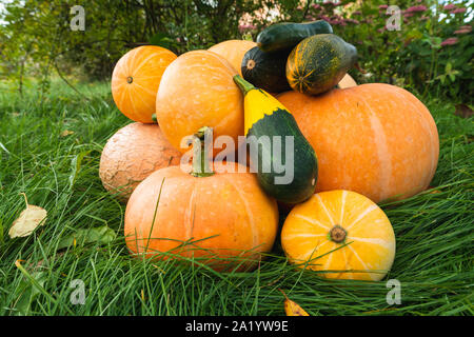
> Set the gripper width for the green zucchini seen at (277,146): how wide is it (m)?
0.100
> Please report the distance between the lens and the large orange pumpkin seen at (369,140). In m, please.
0.783
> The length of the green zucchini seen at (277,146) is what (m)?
0.247
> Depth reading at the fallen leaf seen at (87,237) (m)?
0.749
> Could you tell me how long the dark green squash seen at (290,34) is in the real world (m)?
0.146
